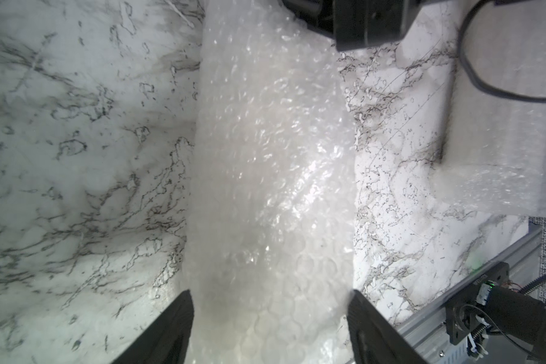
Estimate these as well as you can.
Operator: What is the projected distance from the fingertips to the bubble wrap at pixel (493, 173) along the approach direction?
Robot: 148 mm
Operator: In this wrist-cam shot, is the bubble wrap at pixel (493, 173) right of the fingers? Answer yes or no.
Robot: yes
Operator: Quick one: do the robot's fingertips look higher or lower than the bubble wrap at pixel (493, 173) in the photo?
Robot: lower
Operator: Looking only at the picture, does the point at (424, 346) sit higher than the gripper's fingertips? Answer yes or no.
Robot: no
